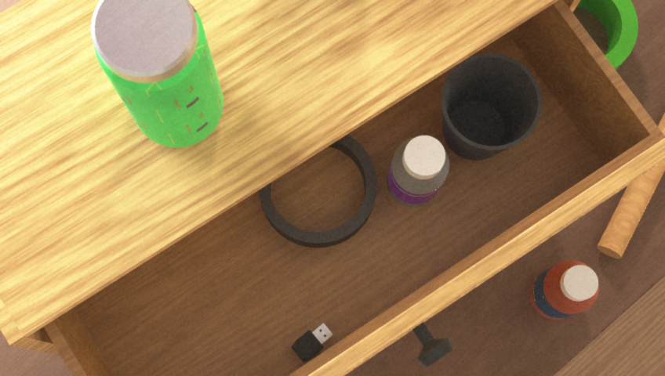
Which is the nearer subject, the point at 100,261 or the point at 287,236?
the point at 100,261

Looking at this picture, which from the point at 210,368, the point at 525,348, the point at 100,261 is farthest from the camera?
the point at 525,348

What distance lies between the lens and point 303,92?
68.9 cm

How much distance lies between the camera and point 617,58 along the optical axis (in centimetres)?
97.6

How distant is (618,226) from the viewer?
0.966m

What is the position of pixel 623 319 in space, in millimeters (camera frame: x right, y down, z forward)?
(467, 212, 1640)

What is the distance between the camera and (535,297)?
0.953m

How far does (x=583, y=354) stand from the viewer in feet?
5.340

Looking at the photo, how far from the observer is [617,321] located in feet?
5.379

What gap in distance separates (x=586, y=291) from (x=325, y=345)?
0.784 feet

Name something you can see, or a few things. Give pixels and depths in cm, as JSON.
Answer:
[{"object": "cup", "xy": [488, 106], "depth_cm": 83.9}, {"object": "bottle", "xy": [565, 290], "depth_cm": 88.0}]

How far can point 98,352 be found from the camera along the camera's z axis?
2.572 feet

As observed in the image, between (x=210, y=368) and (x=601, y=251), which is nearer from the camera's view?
(x=210, y=368)

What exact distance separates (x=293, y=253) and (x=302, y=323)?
0.056 metres

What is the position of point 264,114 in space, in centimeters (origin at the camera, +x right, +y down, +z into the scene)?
(-4.5, -4.9, 68.5)

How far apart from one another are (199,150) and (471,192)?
0.251 meters

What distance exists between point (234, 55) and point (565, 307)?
39.3 centimetres

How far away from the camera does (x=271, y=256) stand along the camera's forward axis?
32.02 inches
